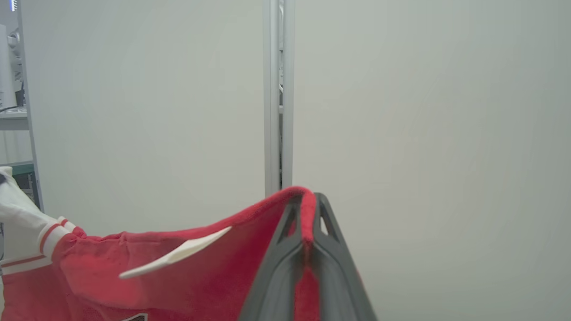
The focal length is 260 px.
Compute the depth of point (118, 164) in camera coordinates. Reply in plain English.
Point (118, 164) is at a depth of 34.5 inches.
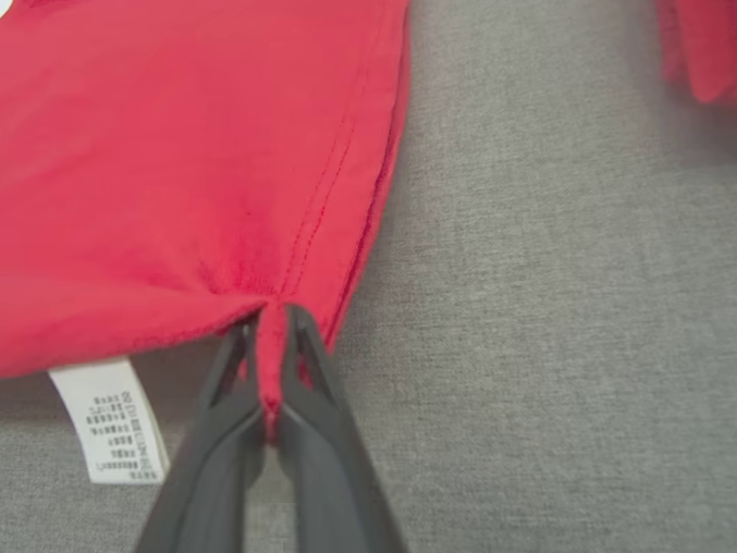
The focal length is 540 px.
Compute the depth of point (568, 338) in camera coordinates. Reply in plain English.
Point (568, 338) is at a depth of 6.1 inches.
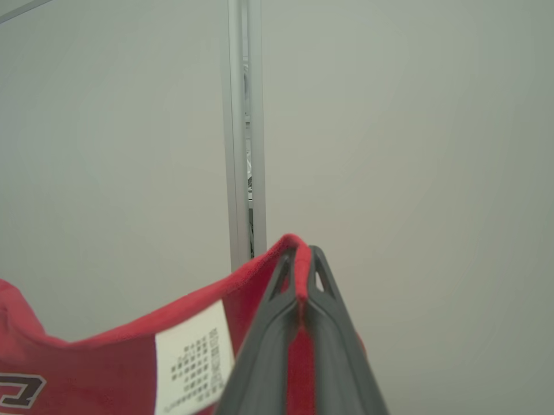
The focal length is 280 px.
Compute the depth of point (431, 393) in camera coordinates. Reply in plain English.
Point (431, 393) is at a depth of 16.7 inches.
